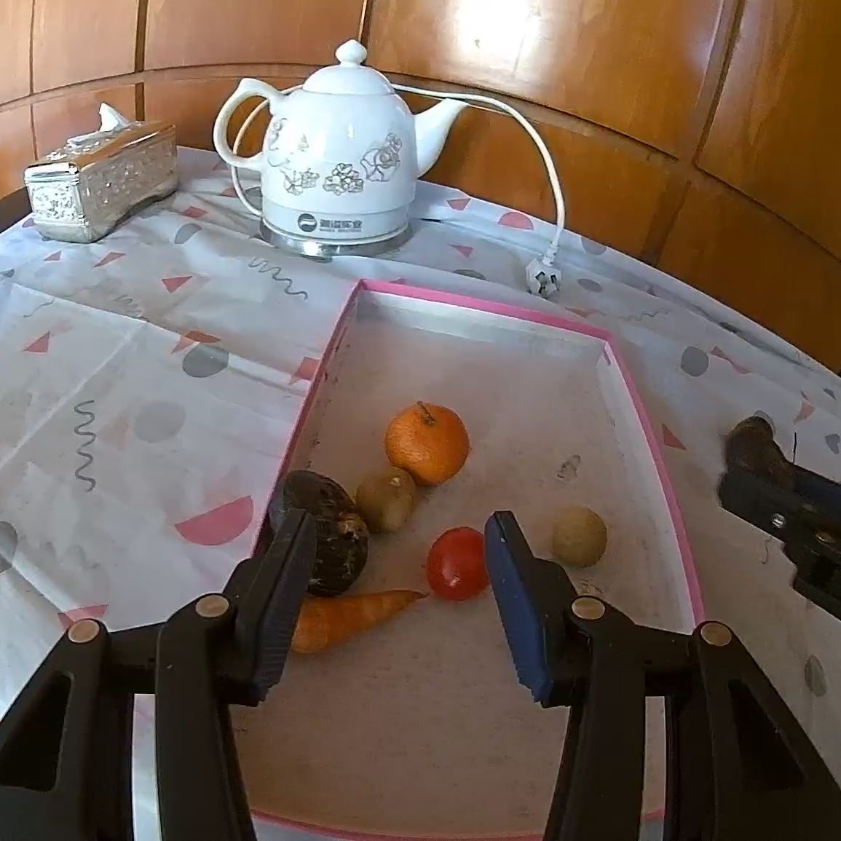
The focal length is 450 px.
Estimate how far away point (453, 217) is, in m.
0.458
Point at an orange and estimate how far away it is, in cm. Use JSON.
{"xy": [428, 441], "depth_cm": 19.5}
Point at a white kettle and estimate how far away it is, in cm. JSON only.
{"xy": [343, 155], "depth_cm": 32.2}
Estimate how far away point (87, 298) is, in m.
0.297
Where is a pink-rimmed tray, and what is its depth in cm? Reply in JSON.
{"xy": [411, 730], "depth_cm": 13.1}
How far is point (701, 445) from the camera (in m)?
0.279
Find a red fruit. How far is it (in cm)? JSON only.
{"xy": [456, 566], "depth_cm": 16.1}
